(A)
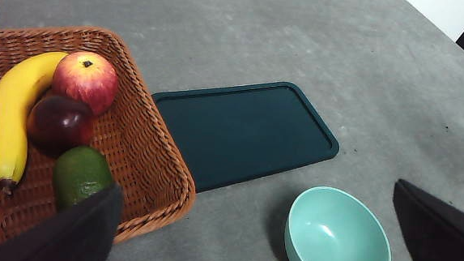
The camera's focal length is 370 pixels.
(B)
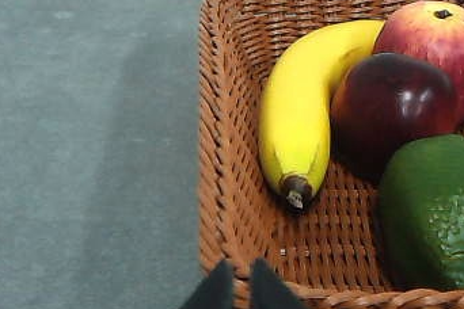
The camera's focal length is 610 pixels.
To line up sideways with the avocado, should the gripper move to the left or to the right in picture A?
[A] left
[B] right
A
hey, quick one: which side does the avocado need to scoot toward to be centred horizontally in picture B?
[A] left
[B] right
A
